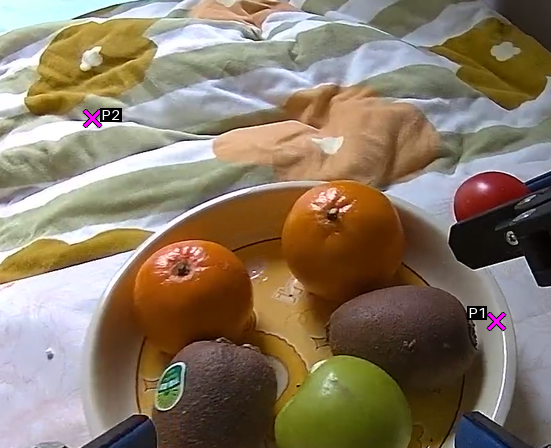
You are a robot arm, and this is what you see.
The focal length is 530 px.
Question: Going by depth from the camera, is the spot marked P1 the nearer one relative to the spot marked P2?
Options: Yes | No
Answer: Yes

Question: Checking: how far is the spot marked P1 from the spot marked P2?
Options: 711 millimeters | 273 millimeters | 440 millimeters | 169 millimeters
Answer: 711 millimeters

